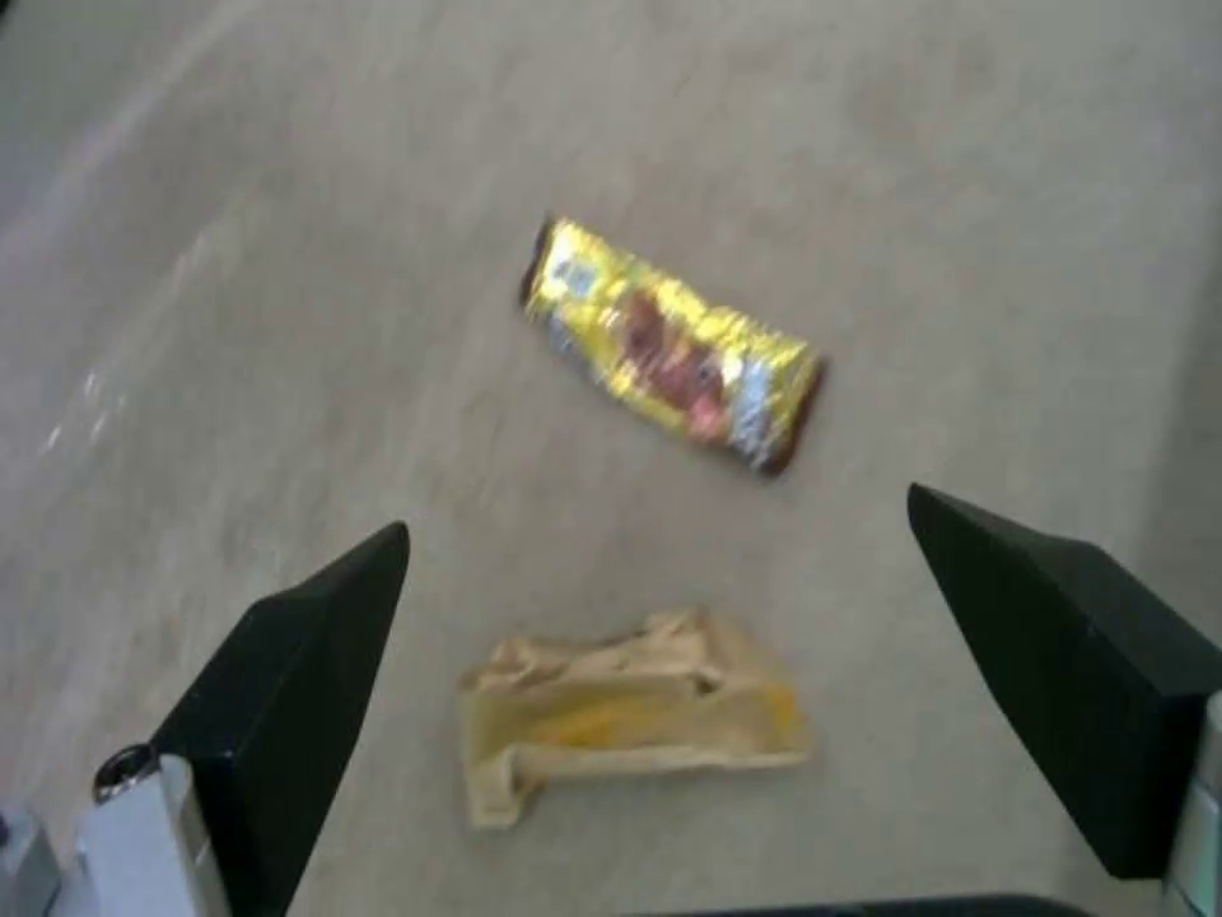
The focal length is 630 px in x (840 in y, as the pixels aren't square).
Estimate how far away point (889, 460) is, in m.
0.40
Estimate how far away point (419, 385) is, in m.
0.42
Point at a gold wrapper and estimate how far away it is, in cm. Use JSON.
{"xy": [674, 345], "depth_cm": 42.1}
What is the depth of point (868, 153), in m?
0.48
